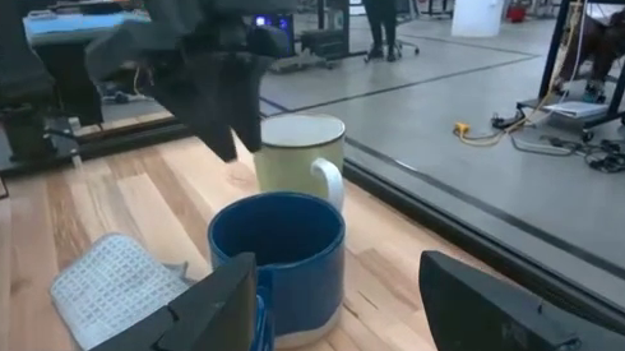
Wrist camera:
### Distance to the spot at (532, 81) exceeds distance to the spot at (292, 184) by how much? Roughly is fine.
350 cm

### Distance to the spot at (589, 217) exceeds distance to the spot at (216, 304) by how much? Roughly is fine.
188 cm

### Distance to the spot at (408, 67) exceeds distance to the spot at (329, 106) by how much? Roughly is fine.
102 cm

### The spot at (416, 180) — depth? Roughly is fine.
231 cm

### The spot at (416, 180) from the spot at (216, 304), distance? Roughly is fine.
231 cm

